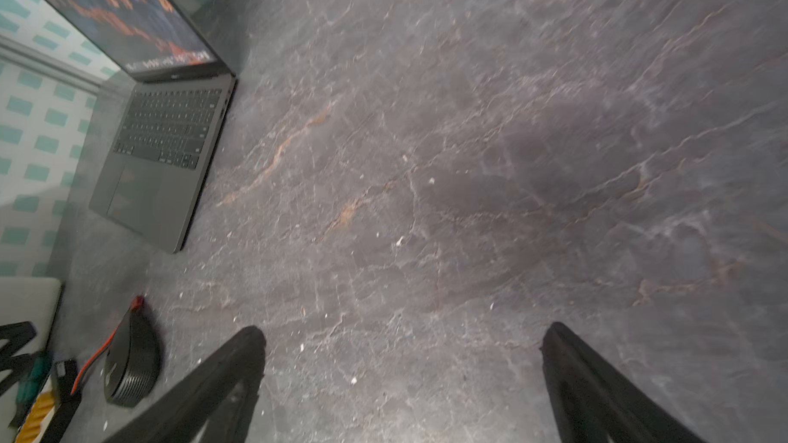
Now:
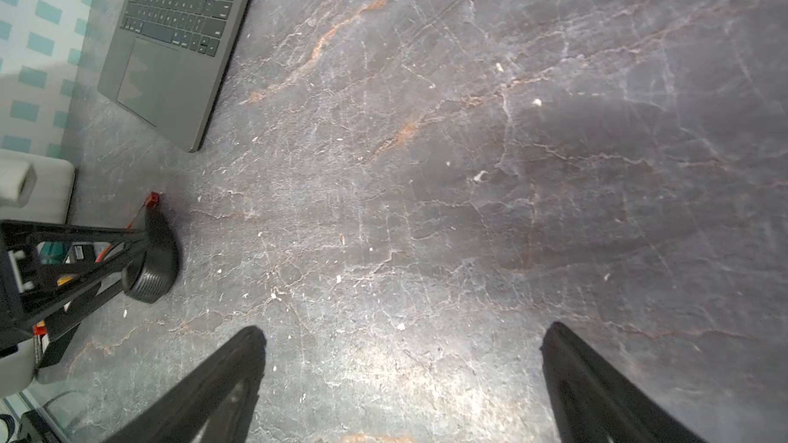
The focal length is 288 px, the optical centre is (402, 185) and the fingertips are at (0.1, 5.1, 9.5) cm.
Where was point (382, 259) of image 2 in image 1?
[335, 322]
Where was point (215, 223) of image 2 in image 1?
[195, 315]
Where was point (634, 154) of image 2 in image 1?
[495, 211]
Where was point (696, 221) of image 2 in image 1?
[538, 254]
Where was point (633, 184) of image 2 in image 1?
[498, 233]
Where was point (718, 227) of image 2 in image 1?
[551, 255]
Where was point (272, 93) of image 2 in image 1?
[243, 194]
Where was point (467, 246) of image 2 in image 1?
[396, 299]
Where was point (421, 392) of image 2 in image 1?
[373, 438]
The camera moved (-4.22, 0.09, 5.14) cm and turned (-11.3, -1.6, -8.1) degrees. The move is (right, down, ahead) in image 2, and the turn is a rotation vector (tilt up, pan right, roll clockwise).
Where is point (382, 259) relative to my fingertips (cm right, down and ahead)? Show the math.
Match in image 1: (335, 322)
Lens distortion: small
With the camera's turn undone = (335, 322) rotated by (11.3, 1.6, 8.1) degrees = (334, 248)
Shift in x = 334 - 382 = -48 px
Pixels from centre = 334 - 402 = -68 px
Depth = (focal length × move right - pixels from centre × move ahead) / shift = (288 × (-4.22) - (-68) × 5.14) / (-48) = (-1215.36 - (-349.52)) / (-48) = -865.84 / (-48) = 18.0 cm
Right of the camera ≈ -1.2 cm
Down from the camera ≈ 4.3 cm
Offset = (right, down, depth) - fingertips = (-1.2, 4.3, 18.0) - (0.1, 5.1, 9.5) = (-1.3, -0.8, 8.5) cm
Would the fingertips close on that exact spot? no
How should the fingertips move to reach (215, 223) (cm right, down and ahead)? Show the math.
Match in image 1: (195, 315)
Lens distortion: small
With the camera's turn undone = (195, 315) rotated by (11.3, 1.6, 8.1) degrees = (207, 223)
Shift in x = 207 - 215 = -8 px, too small to triangulate
Depth ≈ 26.8 cm
Right of the camera ≈ -17.4 cm
Down from the camera ≈ 3.3 cm
Offset = (right, down, depth) - fingertips = (-17.4, 3.3, 26.8) - (0.1, 5.1, 9.5) = (-17.5, -1.8, 17.3) cm
Would the fingertips close on that exact spot? no
